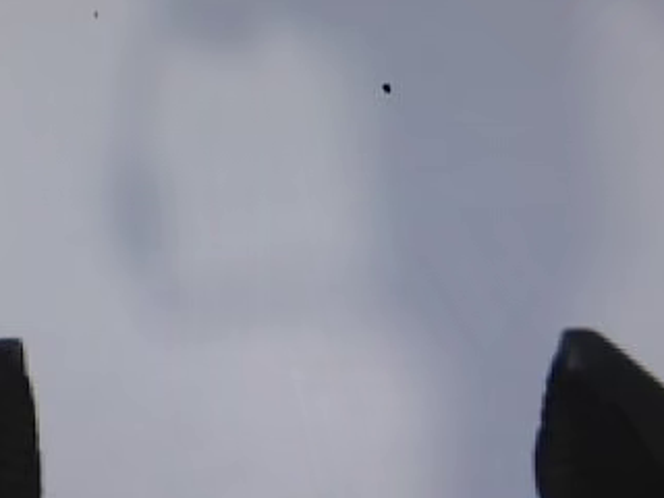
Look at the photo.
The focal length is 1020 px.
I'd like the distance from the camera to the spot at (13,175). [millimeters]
The camera is 320 mm from the spot at (13,175).

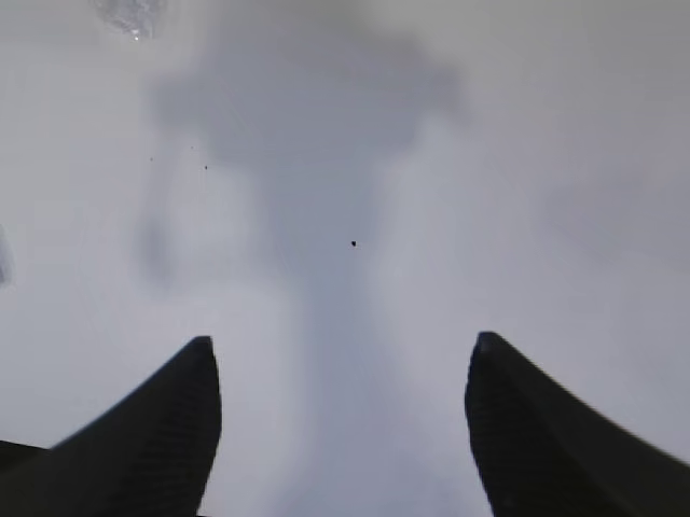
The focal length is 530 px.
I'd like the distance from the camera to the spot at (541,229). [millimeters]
The camera is 334 mm from the spot at (541,229).

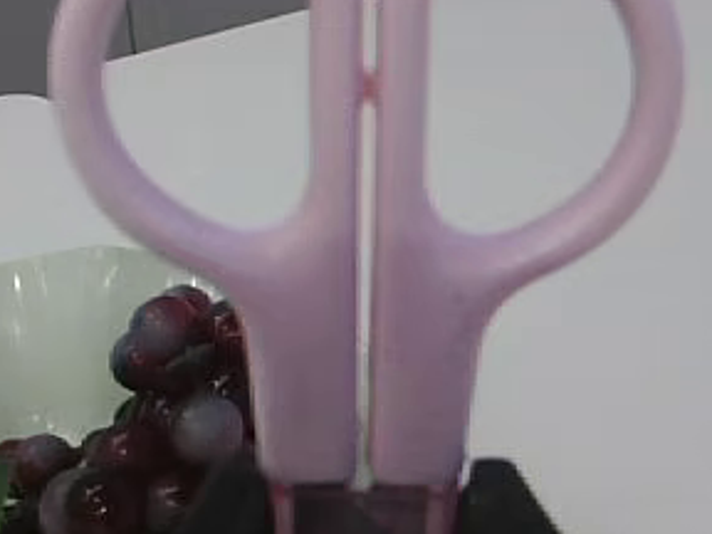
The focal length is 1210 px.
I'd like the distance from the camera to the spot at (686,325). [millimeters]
The camera is 503 mm from the spot at (686,325).

